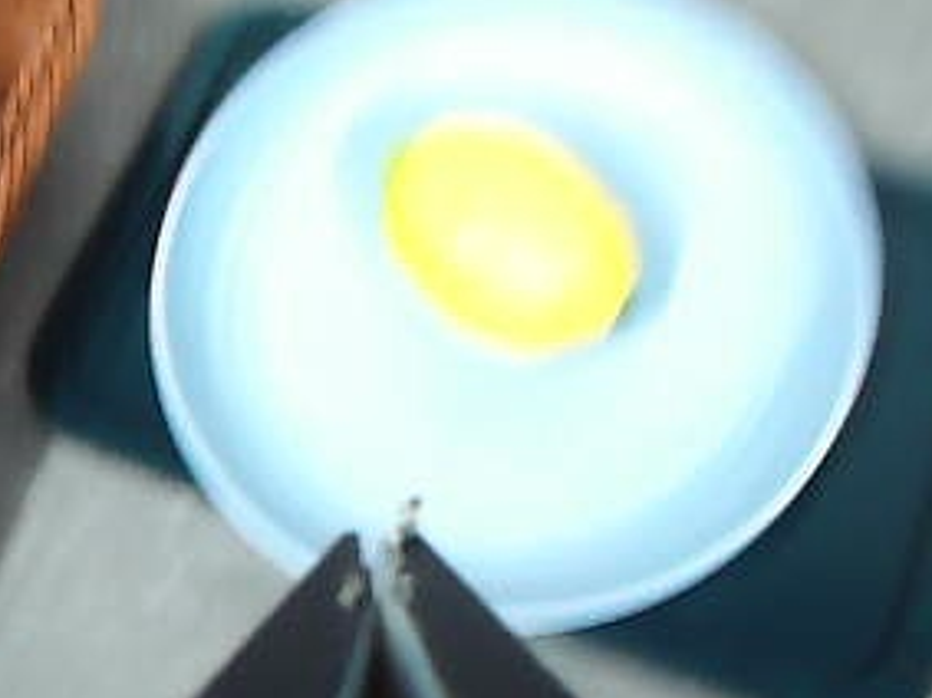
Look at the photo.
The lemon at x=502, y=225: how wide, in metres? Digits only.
0.07
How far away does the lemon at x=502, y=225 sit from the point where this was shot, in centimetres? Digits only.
38
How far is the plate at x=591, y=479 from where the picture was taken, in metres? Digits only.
0.40
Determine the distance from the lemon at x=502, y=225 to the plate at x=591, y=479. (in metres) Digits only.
0.08
